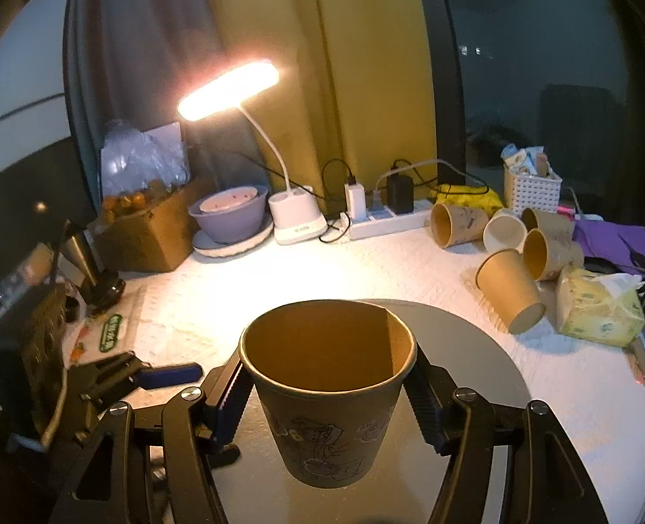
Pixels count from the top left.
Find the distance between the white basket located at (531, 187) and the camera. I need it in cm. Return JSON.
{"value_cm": 33.5}
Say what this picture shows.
It shows a robotic-style gripper holding a paper cup above a cluttered, lamp-lit table.
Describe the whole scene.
A black gripper holds a brown paper cup over a round grey surface on a table with a white covering. Behind it are a glowing white lamp, a purple bowl, a power strip with cables and a group of paper cups, some lying on their sides. Grey and yellow curtains hang beside a dark window in the background.
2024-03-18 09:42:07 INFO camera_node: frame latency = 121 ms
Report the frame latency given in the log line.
The frame latency is 121 ms.
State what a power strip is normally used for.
Plugging in several electrical devices.
